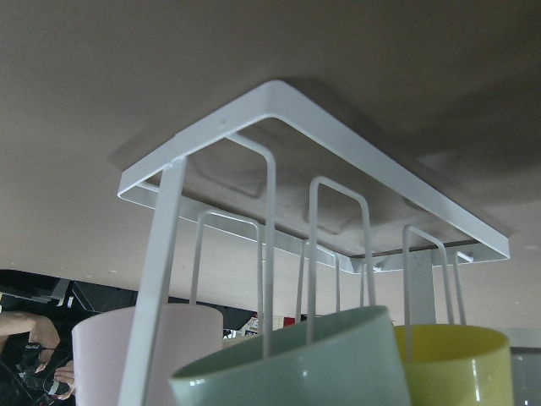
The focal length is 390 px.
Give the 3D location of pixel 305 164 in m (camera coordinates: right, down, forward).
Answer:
(0.017, -0.021, 0.198)

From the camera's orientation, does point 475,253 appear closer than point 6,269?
Yes

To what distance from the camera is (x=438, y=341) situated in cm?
20.9

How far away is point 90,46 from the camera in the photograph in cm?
13.2

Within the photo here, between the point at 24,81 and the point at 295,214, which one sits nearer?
the point at 24,81

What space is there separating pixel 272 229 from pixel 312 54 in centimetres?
7.0

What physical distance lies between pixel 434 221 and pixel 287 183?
0.342 feet

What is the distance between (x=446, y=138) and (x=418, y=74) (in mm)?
45

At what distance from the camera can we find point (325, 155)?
7.37 inches

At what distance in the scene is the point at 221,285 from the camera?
60.3 cm

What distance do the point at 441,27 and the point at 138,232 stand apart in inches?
11.90

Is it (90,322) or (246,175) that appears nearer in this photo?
(90,322)

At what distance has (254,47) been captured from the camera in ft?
0.41

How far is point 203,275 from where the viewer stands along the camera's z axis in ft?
1.76

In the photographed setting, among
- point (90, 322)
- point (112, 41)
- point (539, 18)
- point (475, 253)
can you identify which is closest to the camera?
point (539, 18)

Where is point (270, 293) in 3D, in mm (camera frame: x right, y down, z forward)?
(0, 35, 155)

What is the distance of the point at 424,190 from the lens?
20.1 centimetres

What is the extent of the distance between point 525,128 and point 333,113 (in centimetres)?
7.4

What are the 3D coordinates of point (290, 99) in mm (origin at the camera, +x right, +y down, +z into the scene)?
(7, -38, 140)

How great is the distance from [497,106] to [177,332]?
162 mm

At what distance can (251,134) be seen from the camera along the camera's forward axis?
0.17 m

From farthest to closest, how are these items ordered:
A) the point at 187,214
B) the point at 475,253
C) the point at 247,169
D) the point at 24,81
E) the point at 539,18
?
the point at 475,253
the point at 187,214
the point at 247,169
the point at 24,81
the point at 539,18

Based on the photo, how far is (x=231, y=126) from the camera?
0.15 m
